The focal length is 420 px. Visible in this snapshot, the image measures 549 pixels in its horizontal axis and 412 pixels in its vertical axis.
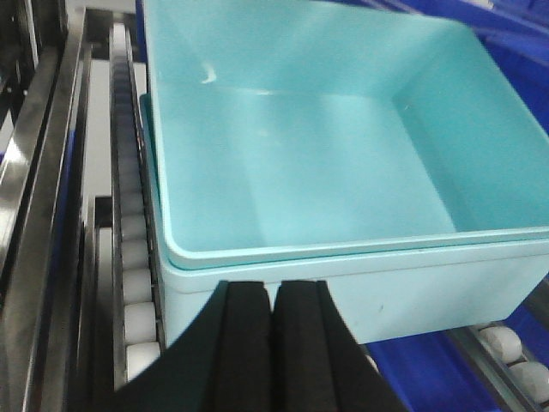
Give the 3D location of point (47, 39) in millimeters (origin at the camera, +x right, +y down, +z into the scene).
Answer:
(-365, -247, 718)

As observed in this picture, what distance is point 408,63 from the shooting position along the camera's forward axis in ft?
1.55

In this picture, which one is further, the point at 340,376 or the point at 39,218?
the point at 39,218

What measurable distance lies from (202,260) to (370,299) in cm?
13.6

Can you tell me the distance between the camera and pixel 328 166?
1.374ft

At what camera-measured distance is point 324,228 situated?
37.7cm

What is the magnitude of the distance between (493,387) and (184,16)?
1.373 ft

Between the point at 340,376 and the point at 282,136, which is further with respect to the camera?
the point at 282,136

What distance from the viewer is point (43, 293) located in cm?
31.8

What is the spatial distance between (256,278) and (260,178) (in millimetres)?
169

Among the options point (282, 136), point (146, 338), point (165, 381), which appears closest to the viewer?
point (165, 381)

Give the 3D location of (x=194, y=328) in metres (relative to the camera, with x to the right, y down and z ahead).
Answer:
(-0.015, 0.030, 0.091)

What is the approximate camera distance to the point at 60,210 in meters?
0.39

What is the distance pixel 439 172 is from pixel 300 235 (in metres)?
0.18

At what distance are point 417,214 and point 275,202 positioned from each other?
146mm

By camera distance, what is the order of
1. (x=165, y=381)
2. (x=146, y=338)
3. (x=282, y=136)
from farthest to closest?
(x=282, y=136)
(x=146, y=338)
(x=165, y=381)

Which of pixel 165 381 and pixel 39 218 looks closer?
pixel 165 381

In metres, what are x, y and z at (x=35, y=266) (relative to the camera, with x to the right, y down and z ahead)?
(-0.178, 0.062, 0.331)

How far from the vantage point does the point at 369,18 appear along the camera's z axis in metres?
0.42

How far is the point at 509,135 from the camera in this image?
1.271 ft

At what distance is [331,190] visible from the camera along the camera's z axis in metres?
0.40

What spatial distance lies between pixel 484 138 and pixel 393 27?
0.14m

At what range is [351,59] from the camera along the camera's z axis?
0.45m
